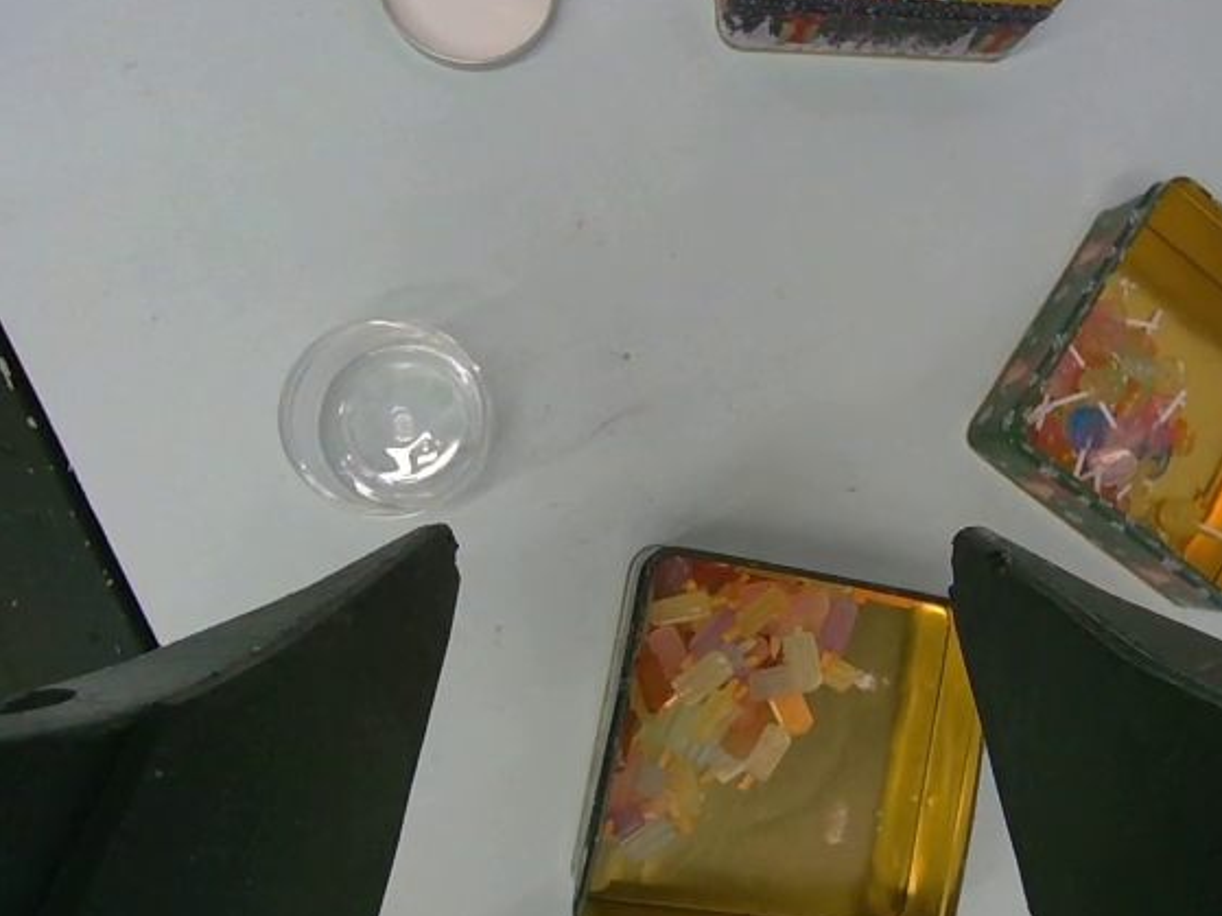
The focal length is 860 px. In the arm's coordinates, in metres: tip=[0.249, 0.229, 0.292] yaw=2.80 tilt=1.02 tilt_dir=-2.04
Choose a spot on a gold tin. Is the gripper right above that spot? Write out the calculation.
Gold tin: at (831, 864)
Where the gripper would land: (595, 546)
Gap right in the picture ≈ 0.118 m
Gap up in the picture ≈ -0.160 m
Picture right, in the arm's axes = (cos(yaw), sin(yaw)) = (cos(2.80), sin(2.80)) = (-0.942, 0.335)
Picture up, in the arm's axes = (-sin(yaw), cos(yaw)) = (-0.335, -0.942)
Move = gap right × picture right + gap up × picture up = 0.118 × (-0.942, 0.335) + (-0.160) × (-0.335, -0.942) = (-0.058, 0.190) m
Target = tip + move = (0.249, 0.229) + (-0.058, 0.190) = (0.191, 0.419) m
Length of the move = √((-0.058)² + 0.190²) = 0.199 m
Lined up (within 0.02 m)? 0.199 ≥ 0.02, so no
